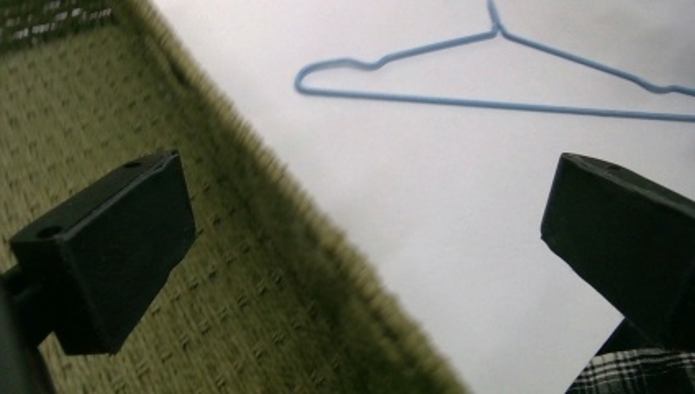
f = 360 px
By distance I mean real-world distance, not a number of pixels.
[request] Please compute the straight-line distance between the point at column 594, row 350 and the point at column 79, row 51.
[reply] 41.7 cm
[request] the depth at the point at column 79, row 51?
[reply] 28.2 cm
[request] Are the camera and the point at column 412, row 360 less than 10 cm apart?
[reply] Yes
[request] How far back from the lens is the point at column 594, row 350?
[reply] 20.0 cm
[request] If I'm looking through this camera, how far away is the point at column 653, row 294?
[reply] 6.4 cm
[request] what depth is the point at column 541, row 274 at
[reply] 22.2 cm
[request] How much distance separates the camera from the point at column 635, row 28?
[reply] 38.4 cm
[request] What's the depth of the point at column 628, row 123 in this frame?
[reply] 30.5 cm
